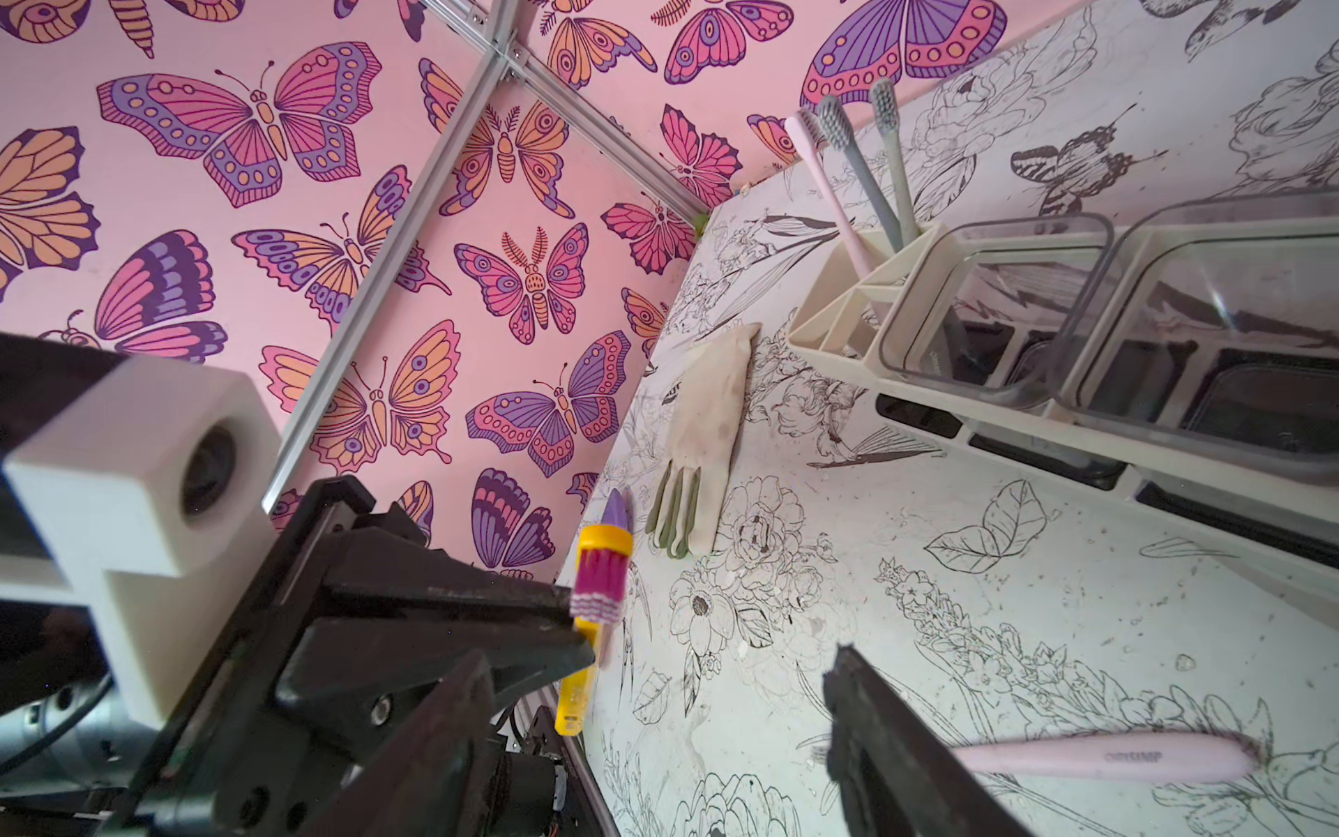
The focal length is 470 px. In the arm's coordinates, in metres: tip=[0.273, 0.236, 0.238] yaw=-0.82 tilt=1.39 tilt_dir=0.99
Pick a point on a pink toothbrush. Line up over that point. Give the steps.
Pink toothbrush: pixel (1132, 757)
Where the gripper would land: (1109, 815)
Gap right in the image ≈ 0.018 m
Gap up in the image ≈ 0.015 m
Image right, in the arm's axes = (cos(yaw), sin(yaw)) = (cos(-0.82), sin(-0.82)) = (0.682, -0.731)
Image up, in the arm's axes = (-sin(yaw), cos(yaw)) = (0.731, 0.682)
Move = gap right · image right + gap up · image up = 0.018 · (0.682, -0.731) + 0.015 · (0.731, 0.682) = (0.023, -0.003) m
Target = tip + move = (0.273, 0.236) + (0.023, -0.003) = (0.296, 0.233) m
Distance to move = √(0.023² + (-0.003)²) = 0.023 m
Lined up already (within 0.02 m)? 0.023 ≥ 0.02, so no
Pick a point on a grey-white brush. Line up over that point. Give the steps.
Grey-white brush: pixel (895, 123)
Where the gripper would land: (1109, 815)
Gap right in the image ≈ 0.100 m, ignoring height (the point only appears left of the landing spot because of the viewpoint)
Gap up in the image ≈ 0.211 m
Image right, in the arm's axes = (cos(yaw), sin(yaw)) = (cos(-0.82), sin(-0.82)) = (0.682, -0.731)
Image up, in the arm's axes = (-sin(yaw), cos(yaw)) = (0.731, 0.682)
Move = gap right · image right + gap up · image up = 0.100 · (0.682, -0.731) + 0.211 · (0.731, 0.682) = (0.222, 0.071) m
Target = tip + move = (0.273, 0.236) + (0.222, 0.071) = (0.495, 0.307) m
Distance to move = √(0.222² + 0.071²) = 0.233 m
Lined up already (within 0.02 m)? 0.233 ≥ 0.02, so no
